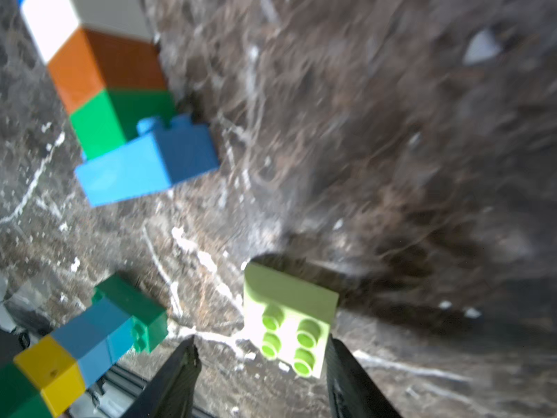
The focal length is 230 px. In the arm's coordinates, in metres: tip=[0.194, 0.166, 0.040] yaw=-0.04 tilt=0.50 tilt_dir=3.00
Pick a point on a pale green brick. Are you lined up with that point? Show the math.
Pale green brick: at (289, 301)
Spot straight below the gripper: (272, 326)
Gap right in the picture ≈ 0.005 m
Gap up in the picture ≈ 0.010 m
Picture right, in the arm's axes = (cos(yaw), sin(yaw)) = (cos(-0.04), sin(-0.04)) = (0.999, -0.040)
Picture up, in the arm's axes = (-sin(yaw), cos(yaw)) = (0.040, 0.999)
Move = gap right × picture right + gap up × picture up = 0.005 × (0.999, -0.040) + 0.010 × (0.040, 0.999) = (0.005, 0.010) m
Target = tip + move = (0.194, 0.166) + (0.005, 0.010) = (0.199, 0.176) m
Distance to move = √(0.005² + 0.010²) = 0.011 m
Lined up (within 0.02 m)? 0.011 < 0.02, so yes
